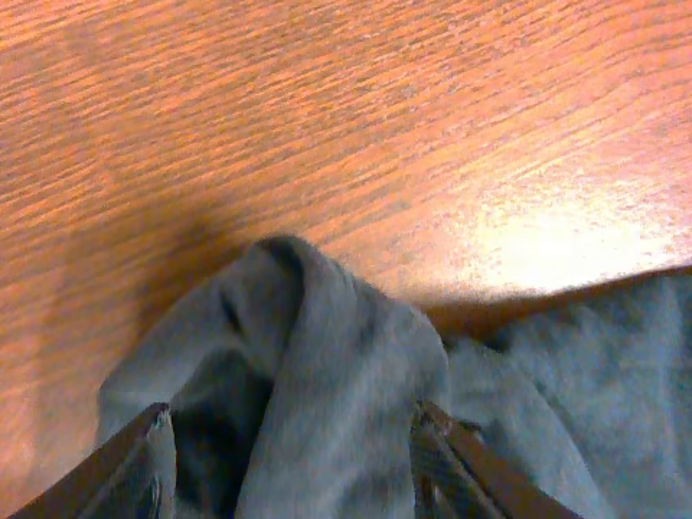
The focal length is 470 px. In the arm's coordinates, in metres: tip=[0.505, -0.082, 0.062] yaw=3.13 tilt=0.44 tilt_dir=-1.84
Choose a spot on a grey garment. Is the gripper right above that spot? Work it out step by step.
Grey garment: pixel (291, 362)
Spot straight below the gripper: (277, 380)
Error right in the picture ≈ 0.004 m
Error up in the picture ≈ 0.004 m
Picture right, in the arm's axes = (cos(yaw), sin(yaw)) = (cos(3.13), sin(3.13)) = (-1.000, 0.012)
Picture up, in the arm's axes = (-sin(yaw), cos(yaw)) = (-0.012, -1.000)
Move = error right × picture right + error up × picture up = 0.004 × (-1.000, 0.012) + 0.004 × (-0.012, -1.000) = (-0.004, -0.004) m
New position = tip + move = (0.505, -0.082) + (-0.004, -0.004) = (0.501, -0.086) m
Length of the move = √((-0.004)² + (-0.004)²) = 0.006 m
Lined up (within 0.02 m)? 0.006 < 0.02, so yes
